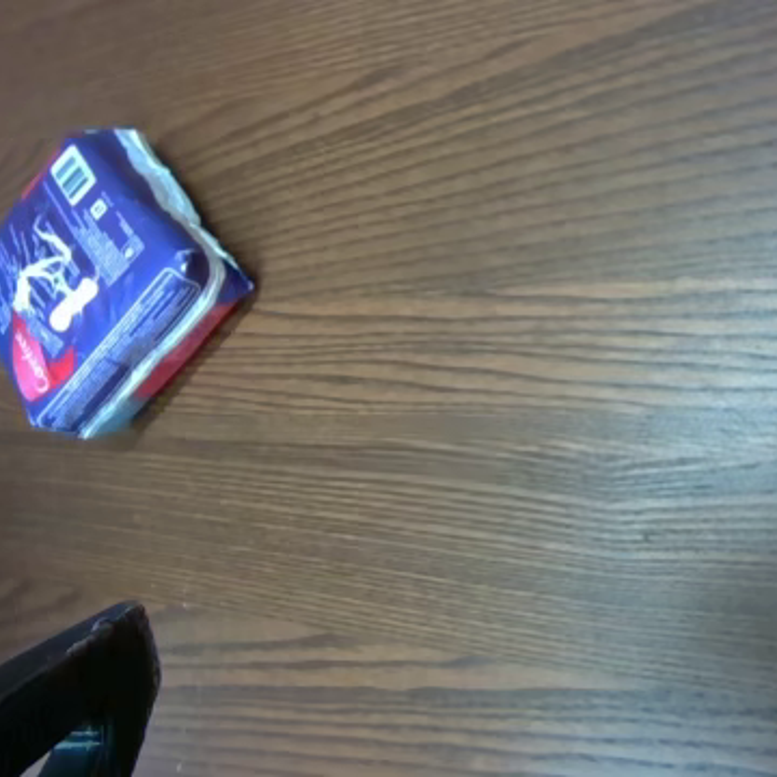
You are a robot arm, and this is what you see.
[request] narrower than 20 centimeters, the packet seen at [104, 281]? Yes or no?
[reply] yes
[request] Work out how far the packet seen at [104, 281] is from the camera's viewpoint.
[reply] 343 millimeters
